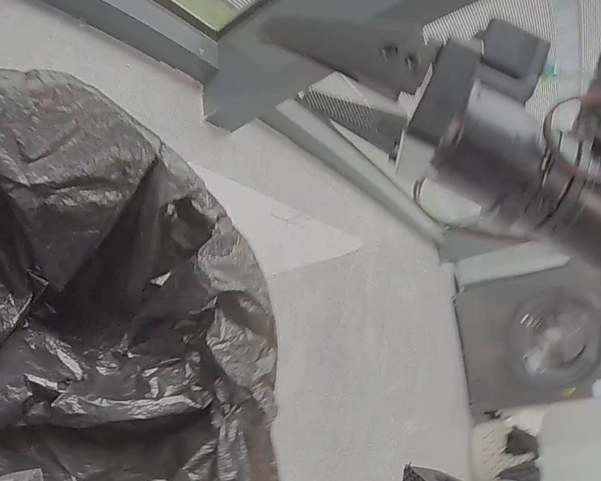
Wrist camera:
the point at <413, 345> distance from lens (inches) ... 46.8
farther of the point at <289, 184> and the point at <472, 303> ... point at <472, 303>
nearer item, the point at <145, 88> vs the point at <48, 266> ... point at <48, 266>
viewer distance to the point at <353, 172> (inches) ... 40.2
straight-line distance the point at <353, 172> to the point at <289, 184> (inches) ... 11.8
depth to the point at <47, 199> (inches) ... 5.3
